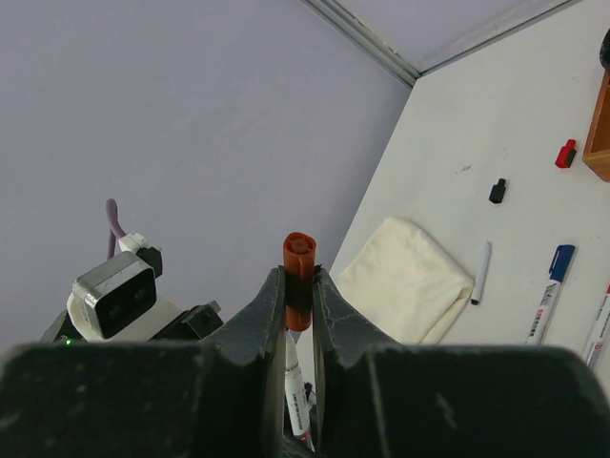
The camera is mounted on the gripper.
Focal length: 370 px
- Next: the point at (510, 411) or the point at (503, 195), which is closer to the camera?
- the point at (510, 411)
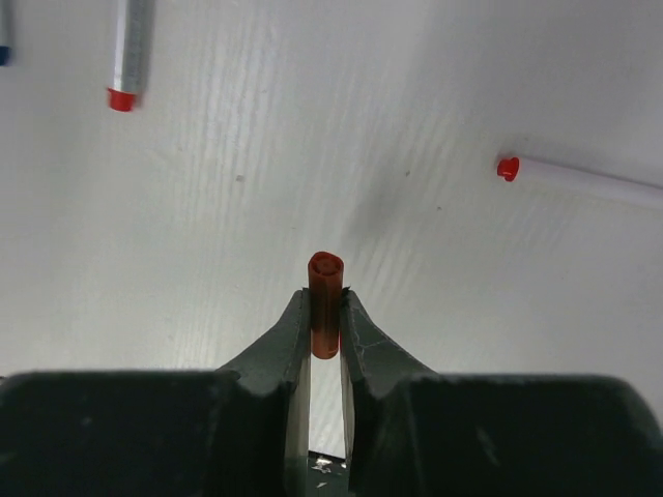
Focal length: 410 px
- Next: the point at (545, 85) or the point at (410, 326), which is closer to the camera?
- the point at (545, 85)
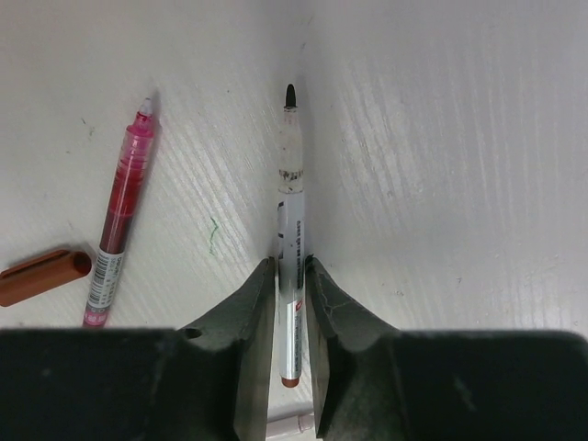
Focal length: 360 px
- Next: the point at (303, 44) or the point at (354, 256), which is closer to the camera?
- the point at (303, 44)
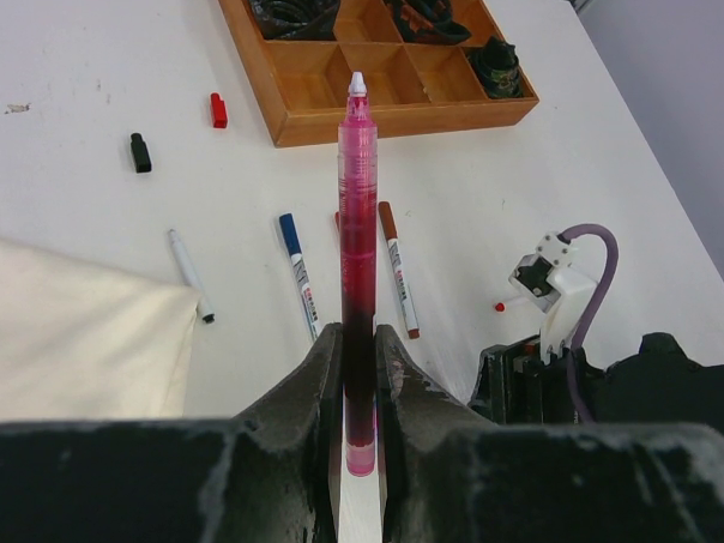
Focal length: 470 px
- Next: the point at (573, 366) or the point at (408, 210), which is closer to the camera?
- the point at (573, 366)
